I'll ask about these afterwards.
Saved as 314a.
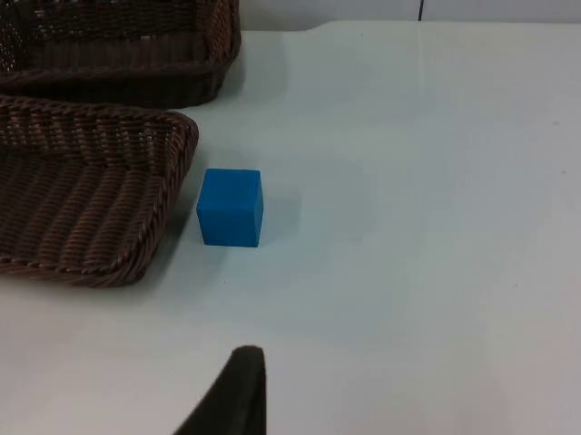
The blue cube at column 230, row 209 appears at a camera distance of 460 mm.
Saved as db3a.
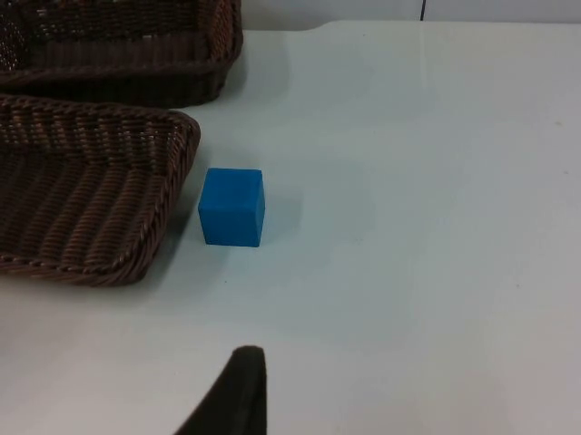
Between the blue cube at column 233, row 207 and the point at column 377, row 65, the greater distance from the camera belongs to the point at column 377, row 65.
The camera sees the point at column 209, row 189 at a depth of 473 mm.
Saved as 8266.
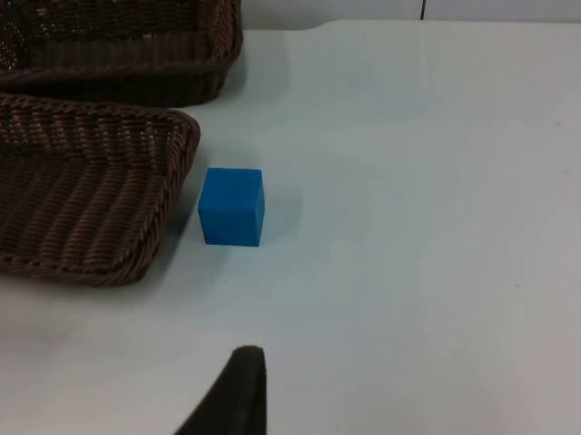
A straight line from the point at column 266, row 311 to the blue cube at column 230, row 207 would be 91 mm long.
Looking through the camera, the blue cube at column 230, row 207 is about 460 mm away.
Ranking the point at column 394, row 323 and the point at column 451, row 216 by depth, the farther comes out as the point at column 451, row 216.
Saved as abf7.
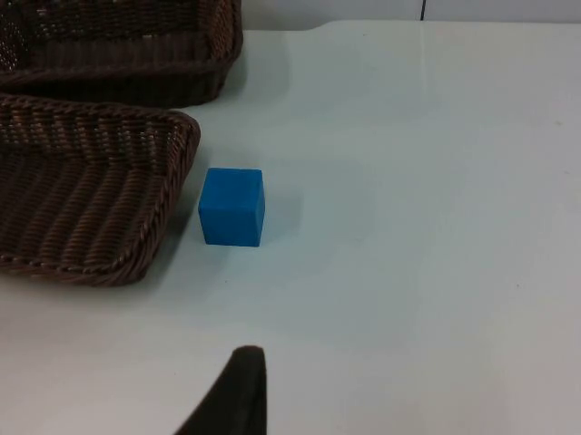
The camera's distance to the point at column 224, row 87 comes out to 647 mm.
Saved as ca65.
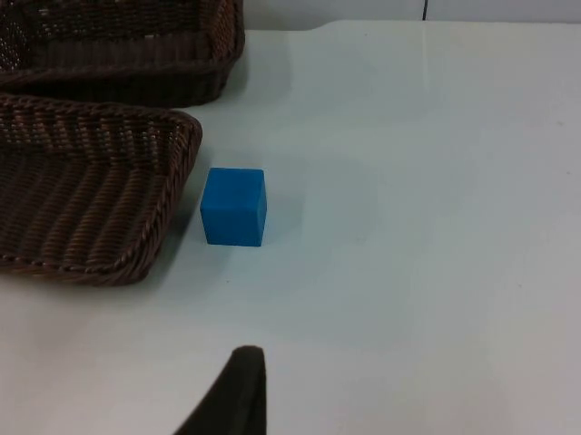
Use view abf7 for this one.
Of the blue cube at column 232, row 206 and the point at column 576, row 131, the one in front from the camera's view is the blue cube at column 232, row 206.
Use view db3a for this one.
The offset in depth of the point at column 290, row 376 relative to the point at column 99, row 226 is -85 mm.
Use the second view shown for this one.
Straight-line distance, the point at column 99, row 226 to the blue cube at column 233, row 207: 131 mm.
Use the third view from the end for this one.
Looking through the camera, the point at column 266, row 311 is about 451 mm away.
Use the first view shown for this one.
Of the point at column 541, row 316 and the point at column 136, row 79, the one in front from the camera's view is the point at column 541, row 316.
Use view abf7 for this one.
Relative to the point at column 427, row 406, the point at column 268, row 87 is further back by 248 mm.
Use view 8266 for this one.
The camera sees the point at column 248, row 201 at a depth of 463 mm.
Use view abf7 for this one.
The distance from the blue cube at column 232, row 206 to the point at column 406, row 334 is 174 mm.
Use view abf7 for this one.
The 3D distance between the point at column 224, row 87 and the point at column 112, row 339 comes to 334 mm.
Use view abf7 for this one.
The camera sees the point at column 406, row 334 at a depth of 433 mm.
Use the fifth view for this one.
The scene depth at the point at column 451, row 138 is 573 mm.
